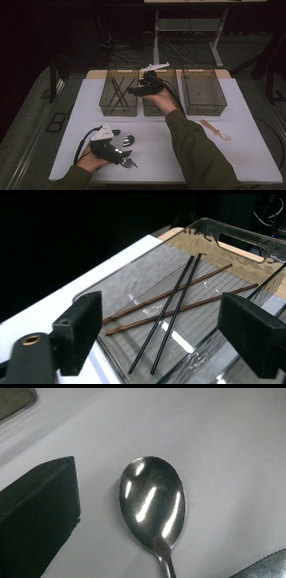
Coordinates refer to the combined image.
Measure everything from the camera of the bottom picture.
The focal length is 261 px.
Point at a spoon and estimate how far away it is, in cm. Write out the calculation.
Pixel: (152, 503)
Edges: (126, 523), (183, 523)
Span in the image = 183 - 126 = 57 px
Real span ≈ 3.0 cm
Distance from the camera = focal length × real span / span in the image = 261 × 3.0 / 57 = 13.7 cm
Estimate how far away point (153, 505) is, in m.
0.14
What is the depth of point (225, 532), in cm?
14.0
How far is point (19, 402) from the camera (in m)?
0.18
